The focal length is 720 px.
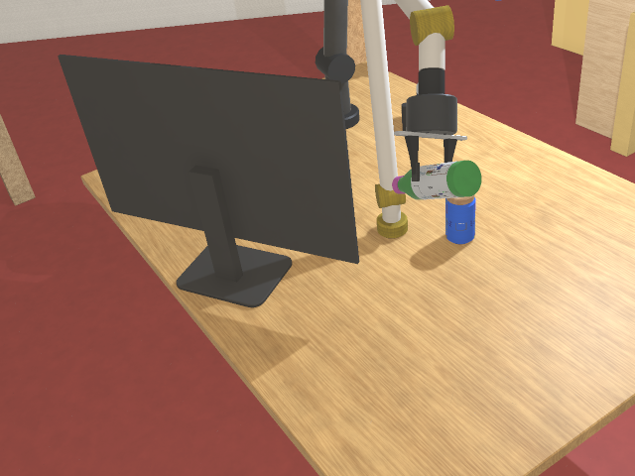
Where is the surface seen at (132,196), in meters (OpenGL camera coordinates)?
(-0.405, 0.090, -1.568)

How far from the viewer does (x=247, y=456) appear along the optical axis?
208.4 centimetres

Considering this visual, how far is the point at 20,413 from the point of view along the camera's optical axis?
231.5 centimetres

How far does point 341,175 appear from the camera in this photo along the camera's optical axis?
126.9 centimetres

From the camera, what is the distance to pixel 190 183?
1458 millimetres

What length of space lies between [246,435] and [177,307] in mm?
671

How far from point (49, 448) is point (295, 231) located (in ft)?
4.211

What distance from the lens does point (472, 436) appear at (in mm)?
1176

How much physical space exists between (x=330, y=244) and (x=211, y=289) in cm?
30.6

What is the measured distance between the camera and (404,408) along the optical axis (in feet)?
4.059

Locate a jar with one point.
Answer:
(460, 219)

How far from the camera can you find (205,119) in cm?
133.3

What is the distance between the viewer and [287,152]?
4.243 ft

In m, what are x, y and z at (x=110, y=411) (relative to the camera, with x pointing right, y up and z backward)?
(-0.659, -0.552, -2.279)

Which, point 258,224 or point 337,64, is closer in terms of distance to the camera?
point 258,224

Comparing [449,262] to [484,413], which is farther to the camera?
[449,262]

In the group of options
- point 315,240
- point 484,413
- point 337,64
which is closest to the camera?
point 484,413

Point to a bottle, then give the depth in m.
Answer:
(441,180), 1.077 m

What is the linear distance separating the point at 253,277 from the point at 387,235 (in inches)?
12.30

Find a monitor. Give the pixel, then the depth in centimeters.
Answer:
(222, 164), 138.4 centimeters
